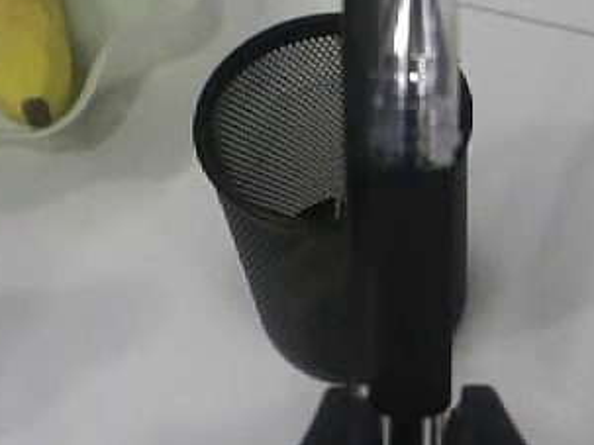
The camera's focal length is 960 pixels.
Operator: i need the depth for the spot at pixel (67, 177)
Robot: 0.419 m
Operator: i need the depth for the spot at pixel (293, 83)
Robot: 0.320 m
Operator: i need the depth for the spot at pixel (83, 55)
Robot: 0.457 m
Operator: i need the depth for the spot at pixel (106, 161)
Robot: 0.421 m
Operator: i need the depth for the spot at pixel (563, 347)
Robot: 0.338 m
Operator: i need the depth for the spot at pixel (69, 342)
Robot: 0.373 m
